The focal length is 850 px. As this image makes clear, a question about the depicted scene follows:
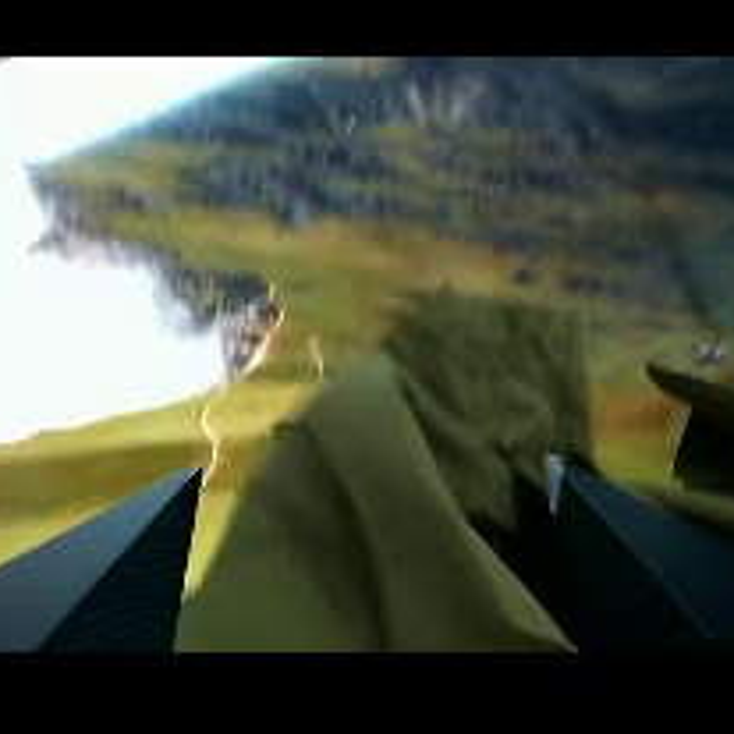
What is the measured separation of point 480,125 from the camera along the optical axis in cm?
55.0

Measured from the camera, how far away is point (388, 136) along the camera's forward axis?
53.0 cm

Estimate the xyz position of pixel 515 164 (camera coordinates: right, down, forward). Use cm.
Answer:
(9.7, -13.2, 55.7)

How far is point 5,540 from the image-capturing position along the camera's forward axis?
444mm

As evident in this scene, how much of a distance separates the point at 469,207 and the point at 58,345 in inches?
10.39

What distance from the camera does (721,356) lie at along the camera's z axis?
1.974ft

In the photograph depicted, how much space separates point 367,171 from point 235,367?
0.15m

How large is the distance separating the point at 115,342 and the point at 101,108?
13.0cm

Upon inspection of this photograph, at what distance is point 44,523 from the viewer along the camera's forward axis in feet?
1.48

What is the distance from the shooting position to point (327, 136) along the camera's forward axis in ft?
1.70

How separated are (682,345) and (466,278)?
0.17m

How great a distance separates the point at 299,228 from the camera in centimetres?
50.7

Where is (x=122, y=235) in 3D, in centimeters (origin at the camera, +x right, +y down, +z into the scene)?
(-13.7, -7.4, 47.5)

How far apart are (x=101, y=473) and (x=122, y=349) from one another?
69 millimetres

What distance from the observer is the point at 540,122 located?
0.56 metres

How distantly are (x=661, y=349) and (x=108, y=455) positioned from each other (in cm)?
36.8

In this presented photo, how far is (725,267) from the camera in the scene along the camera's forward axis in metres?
0.61

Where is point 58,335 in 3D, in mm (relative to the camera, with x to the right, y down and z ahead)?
(-168, -17, 461)
